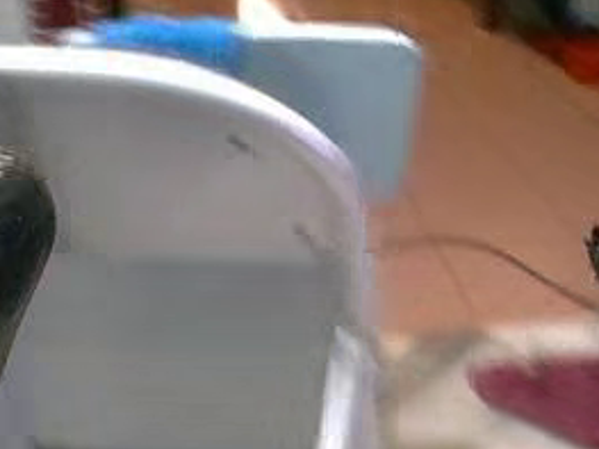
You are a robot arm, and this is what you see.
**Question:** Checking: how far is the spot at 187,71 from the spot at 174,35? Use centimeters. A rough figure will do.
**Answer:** About 39 cm.

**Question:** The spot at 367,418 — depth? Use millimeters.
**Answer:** About 750 mm.

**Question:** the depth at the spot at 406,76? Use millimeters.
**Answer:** About 881 mm.

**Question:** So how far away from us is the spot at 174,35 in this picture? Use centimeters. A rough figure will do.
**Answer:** About 87 cm.

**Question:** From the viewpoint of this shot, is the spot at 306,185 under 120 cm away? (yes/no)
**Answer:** Yes.

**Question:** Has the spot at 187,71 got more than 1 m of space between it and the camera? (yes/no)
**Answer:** No.

